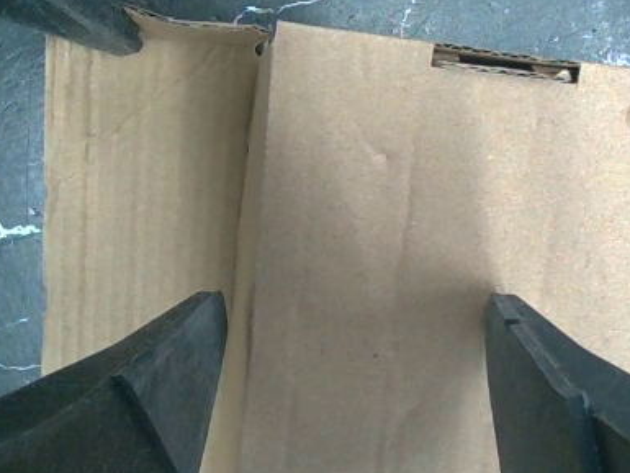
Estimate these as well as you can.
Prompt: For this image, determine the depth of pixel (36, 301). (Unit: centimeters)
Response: 19.7 cm

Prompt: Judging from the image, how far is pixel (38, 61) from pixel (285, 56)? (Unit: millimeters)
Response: 81 mm

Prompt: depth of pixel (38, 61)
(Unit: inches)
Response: 7.2 in

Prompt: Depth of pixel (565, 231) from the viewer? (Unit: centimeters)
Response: 14.4 cm

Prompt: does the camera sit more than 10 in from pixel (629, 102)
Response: No

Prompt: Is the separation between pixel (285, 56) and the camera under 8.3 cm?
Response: No

